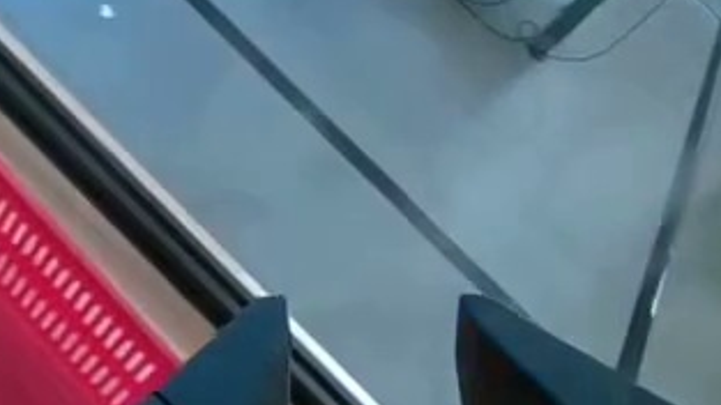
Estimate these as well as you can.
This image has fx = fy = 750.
The depth gap between pixel column 70, row 344 and the farther pixel column 544, row 33 is 9.1 feet.
In this image, the depth of pixel column 489, row 242 is roughly 7.4 feet.
Of pixel column 671, row 314 and pixel column 185, row 146, the one with the larger depth is pixel column 671, row 314.
The z-distance from the camera to pixel column 685, row 120 is 12.2 feet.
As far as I can tell, pixel column 549, row 304 is 7.4 feet from the camera.
